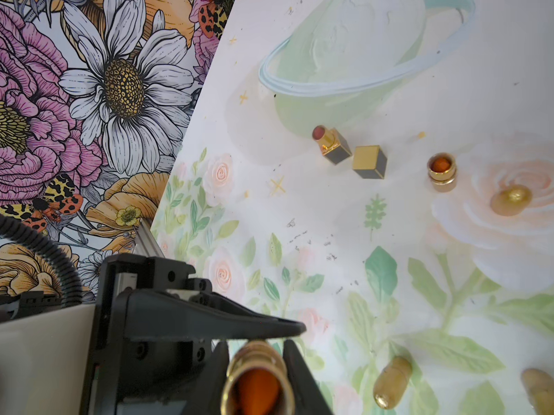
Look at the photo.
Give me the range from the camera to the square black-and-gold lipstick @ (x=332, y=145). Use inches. Estimated at 10.5 in.
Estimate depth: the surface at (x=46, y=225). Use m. It's 0.465 m away.
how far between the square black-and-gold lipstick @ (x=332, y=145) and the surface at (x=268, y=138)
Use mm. Estimated: 140 mm.
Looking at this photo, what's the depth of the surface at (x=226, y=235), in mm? 405 mm.
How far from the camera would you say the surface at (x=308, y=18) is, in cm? Its depth is about 36.6 cm.
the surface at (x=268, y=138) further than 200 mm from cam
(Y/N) Y
